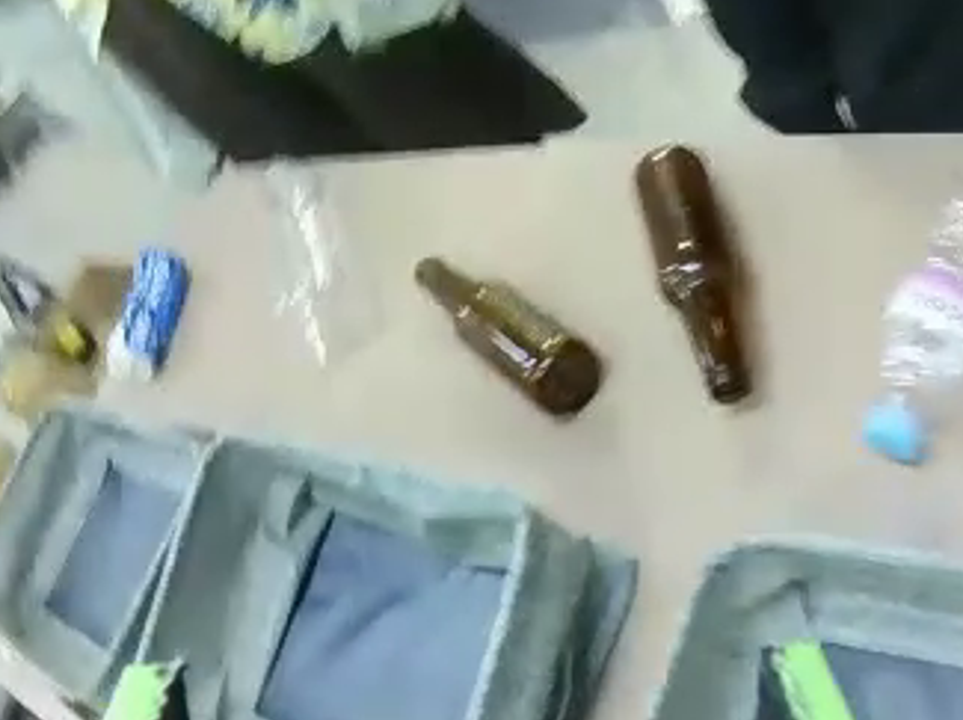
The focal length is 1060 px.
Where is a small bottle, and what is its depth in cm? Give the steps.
Location: (522, 345)
Opposite edges: (484, 358), (528, 302)
Size in the image = √((528 - 484)² + (358 - 302)²) = 71 px
True size ≈ 4.8 cm
Distance from the camera = focal length · true size / size in the image = 1060 · 4.8 / 71 = 71.7 cm
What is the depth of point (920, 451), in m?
0.535
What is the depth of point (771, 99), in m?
0.726
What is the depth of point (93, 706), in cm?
78.6
